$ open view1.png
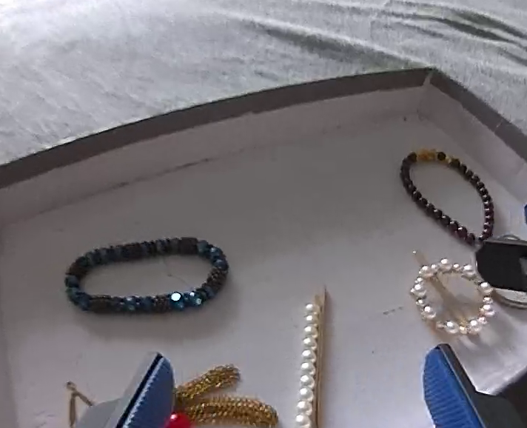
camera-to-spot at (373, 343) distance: 181 mm
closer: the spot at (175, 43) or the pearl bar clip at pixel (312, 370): the pearl bar clip at pixel (312, 370)
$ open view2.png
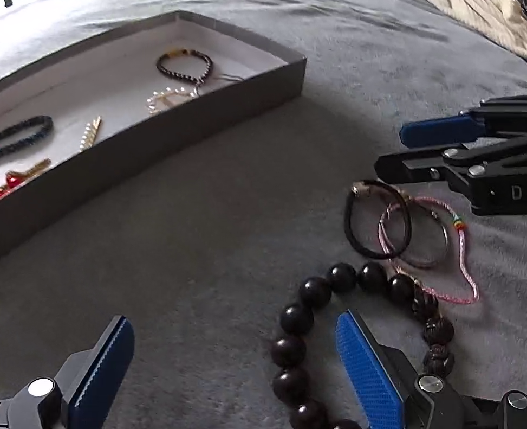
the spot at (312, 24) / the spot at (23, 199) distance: 392 mm
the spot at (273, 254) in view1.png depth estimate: 213 mm
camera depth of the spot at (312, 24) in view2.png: 386 mm
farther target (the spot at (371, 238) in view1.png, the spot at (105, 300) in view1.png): the spot at (371, 238) in view1.png
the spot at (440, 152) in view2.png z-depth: 155 mm
